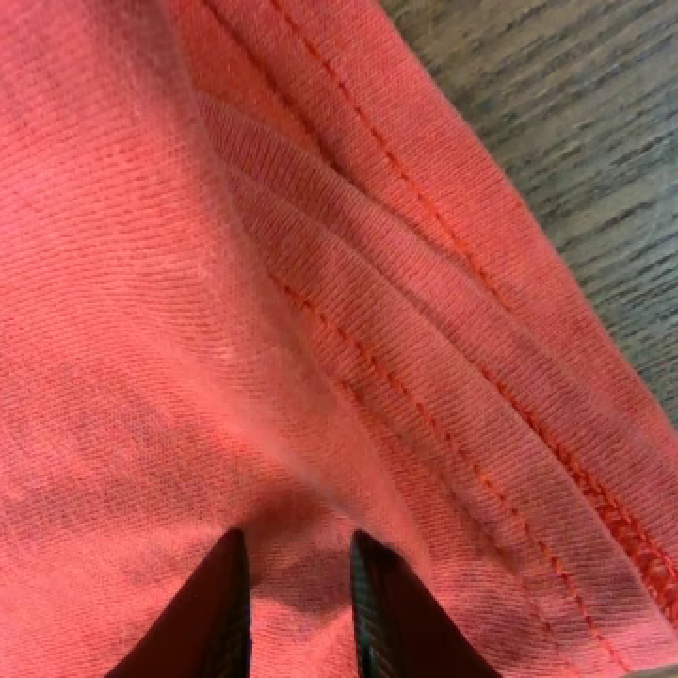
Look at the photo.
In the end effector's frame, what is the left/right and up/down move toward the red cloth at (x=151, y=300)?
(a) left: 2.1 cm / up: 4.2 cm
(b) right: 2.1 cm / down: 4.2 cm
(c) left: 2.1 cm / down: 4.2 cm
(d) right: 2.1 cm / up: 4.2 cm
a
